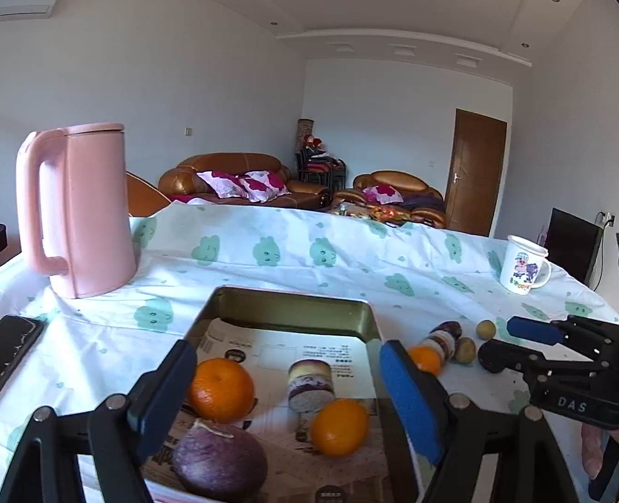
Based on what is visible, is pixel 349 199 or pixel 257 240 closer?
pixel 257 240

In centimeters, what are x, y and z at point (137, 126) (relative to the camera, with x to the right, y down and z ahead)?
(-152.3, -116.9, 203.8)

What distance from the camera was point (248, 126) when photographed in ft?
11.358

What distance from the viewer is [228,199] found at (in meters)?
2.330

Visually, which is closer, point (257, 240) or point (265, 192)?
point (257, 240)

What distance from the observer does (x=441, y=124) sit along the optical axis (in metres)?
3.784

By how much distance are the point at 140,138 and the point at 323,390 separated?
8.956 ft

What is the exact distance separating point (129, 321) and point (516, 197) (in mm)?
4333

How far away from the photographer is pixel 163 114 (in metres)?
2.263

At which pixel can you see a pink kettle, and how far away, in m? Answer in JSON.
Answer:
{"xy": [80, 212], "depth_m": 0.249}

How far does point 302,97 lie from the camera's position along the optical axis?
450.5cm

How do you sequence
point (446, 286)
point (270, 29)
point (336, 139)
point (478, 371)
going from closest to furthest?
point (478, 371), point (446, 286), point (270, 29), point (336, 139)

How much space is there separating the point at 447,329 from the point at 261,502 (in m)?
0.236

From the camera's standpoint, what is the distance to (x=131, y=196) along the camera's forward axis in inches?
42.38

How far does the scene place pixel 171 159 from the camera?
251.9 centimetres

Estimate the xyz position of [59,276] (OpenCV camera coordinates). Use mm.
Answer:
(-308, 25, 248)

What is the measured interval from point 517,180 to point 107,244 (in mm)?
4418

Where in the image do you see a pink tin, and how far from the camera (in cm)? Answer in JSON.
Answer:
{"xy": [295, 298], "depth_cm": 26.6}

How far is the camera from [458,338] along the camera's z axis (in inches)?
10.42

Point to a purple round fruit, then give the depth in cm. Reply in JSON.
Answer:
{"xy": [219, 460], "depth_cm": 9.6}
